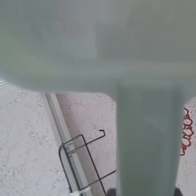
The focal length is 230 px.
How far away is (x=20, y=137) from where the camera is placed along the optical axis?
0.54 meters

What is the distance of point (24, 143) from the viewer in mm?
530

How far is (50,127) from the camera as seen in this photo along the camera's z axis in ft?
1.77

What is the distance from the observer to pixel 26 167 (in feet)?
1.67

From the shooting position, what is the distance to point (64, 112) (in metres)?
0.55

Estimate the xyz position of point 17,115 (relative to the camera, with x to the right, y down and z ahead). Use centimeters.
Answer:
(-16.7, 3.0, 55.6)

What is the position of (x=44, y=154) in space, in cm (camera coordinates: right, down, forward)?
(-10.1, 10.3, 51.8)

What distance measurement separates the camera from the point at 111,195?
0.304 feet

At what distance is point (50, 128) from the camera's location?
540mm

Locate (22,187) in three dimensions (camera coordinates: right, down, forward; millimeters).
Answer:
(-133, 154, 495)

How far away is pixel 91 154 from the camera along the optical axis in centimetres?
49.9

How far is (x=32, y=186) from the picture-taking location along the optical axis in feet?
1.62
